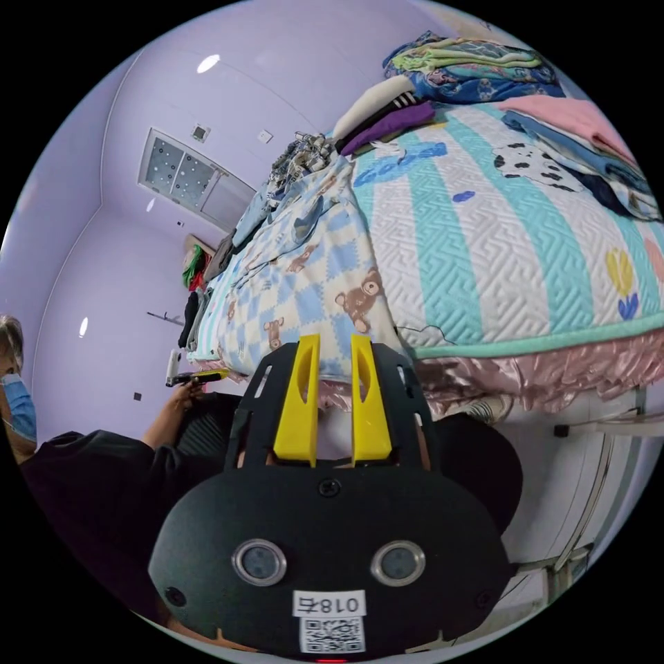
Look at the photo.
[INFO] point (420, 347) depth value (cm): 22.6
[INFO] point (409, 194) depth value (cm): 26.8
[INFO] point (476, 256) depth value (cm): 16.9
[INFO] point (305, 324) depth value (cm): 32.5
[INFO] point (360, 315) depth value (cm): 25.4
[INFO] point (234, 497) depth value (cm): 3.9
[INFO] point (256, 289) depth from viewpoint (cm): 50.0
